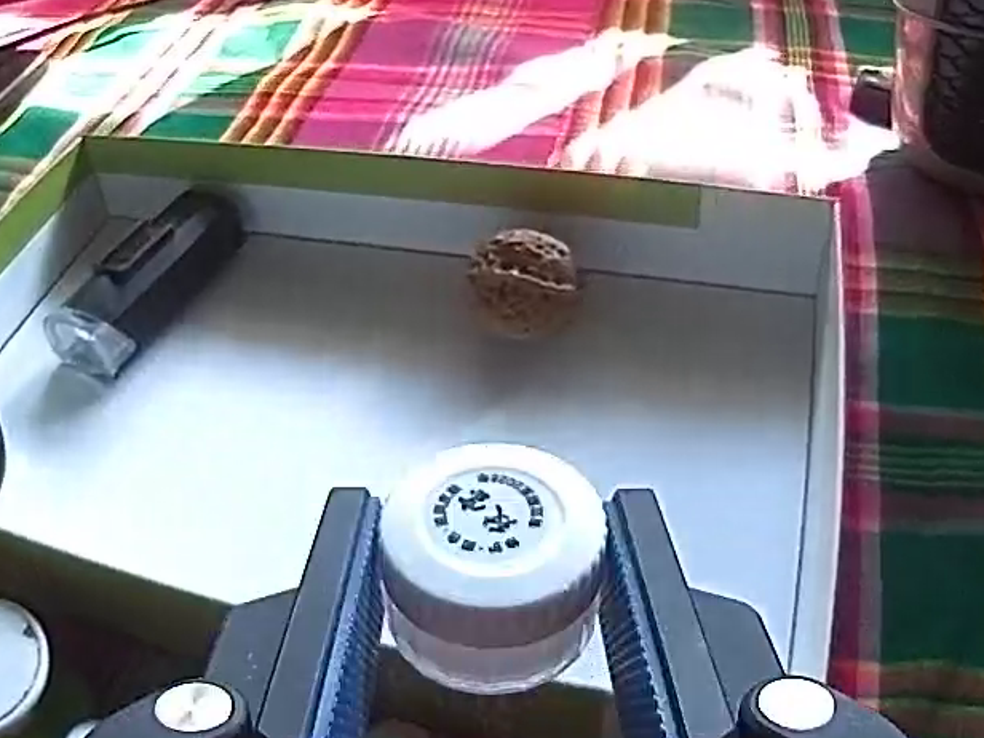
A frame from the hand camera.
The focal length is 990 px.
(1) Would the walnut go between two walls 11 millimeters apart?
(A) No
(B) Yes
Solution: (A)
